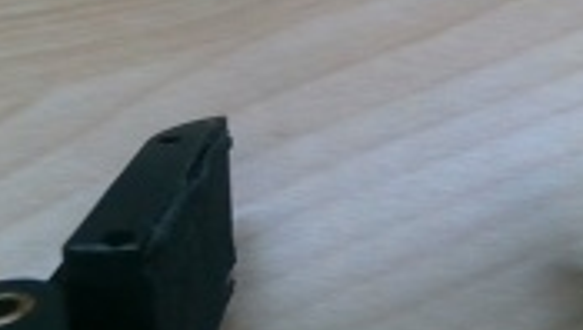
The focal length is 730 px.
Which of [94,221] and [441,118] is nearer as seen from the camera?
[94,221]

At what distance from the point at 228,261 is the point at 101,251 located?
1.19 inches

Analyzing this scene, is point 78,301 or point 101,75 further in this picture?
point 101,75

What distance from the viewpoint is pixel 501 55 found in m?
0.127

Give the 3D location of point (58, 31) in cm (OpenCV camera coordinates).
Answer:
(-4.1, -2.4, 13.2)

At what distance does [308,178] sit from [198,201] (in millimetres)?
39

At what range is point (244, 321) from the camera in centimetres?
10.6

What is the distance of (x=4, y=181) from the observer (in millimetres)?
118

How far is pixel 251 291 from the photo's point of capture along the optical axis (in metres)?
0.108

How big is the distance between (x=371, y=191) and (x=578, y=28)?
5.2 cm

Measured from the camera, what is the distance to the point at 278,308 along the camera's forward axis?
107 millimetres

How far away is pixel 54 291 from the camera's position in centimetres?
6.6

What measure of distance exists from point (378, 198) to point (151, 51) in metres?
0.048

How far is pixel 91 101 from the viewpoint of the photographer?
125mm

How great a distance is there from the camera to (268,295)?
108 mm

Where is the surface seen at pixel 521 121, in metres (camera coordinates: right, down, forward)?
(0.039, -0.007, 0.121)

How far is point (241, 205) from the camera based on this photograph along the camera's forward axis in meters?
0.115

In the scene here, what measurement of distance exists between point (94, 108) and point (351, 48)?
0.045 meters

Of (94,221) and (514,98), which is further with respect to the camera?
(514,98)

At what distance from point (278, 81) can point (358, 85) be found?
0.55 inches

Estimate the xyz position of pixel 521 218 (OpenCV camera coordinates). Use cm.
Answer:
(3.6, 0.8, 11.2)
